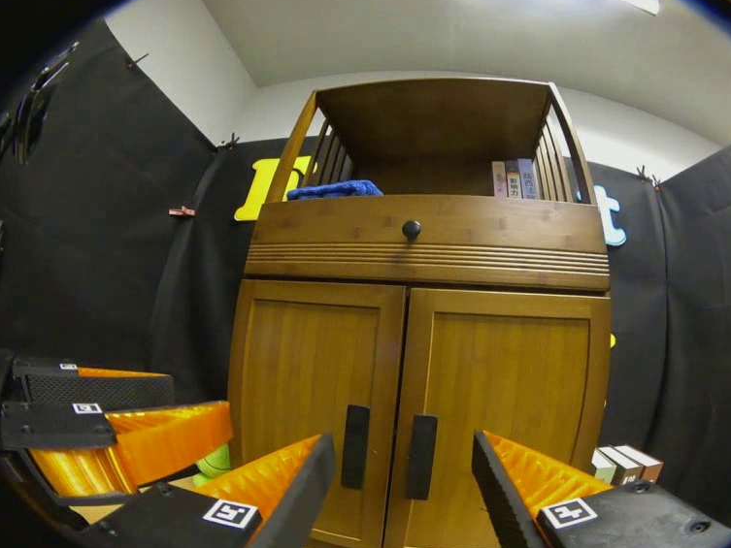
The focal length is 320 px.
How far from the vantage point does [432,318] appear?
1.240 ft

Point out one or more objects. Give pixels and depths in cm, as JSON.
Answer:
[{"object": "round knob", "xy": [412, 228], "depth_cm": 41.0}, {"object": "wooden shoe cabinet", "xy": [420, 347], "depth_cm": 37.1}]

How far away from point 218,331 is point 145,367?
1.028 ft

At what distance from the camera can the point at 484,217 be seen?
0.409 meters

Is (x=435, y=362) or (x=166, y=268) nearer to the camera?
(x=435, y=362)

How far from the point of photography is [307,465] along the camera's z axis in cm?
10.6

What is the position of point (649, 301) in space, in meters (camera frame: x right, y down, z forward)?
(0.990, 0.087, 0.749)

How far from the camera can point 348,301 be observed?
0.419 metres

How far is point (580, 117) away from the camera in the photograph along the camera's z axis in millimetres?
1294

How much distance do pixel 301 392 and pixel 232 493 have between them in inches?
13.53

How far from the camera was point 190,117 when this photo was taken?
1398mm

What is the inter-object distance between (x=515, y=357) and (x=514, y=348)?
0.013 m

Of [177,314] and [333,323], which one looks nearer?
[333,323]

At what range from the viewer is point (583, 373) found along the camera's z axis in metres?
0.300

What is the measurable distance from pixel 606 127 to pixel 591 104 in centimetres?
31.0

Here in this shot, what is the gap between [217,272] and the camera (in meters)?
0.984

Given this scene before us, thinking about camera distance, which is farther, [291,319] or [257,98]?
[257,98]

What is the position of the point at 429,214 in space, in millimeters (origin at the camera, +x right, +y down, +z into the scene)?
(90, -98, 433)
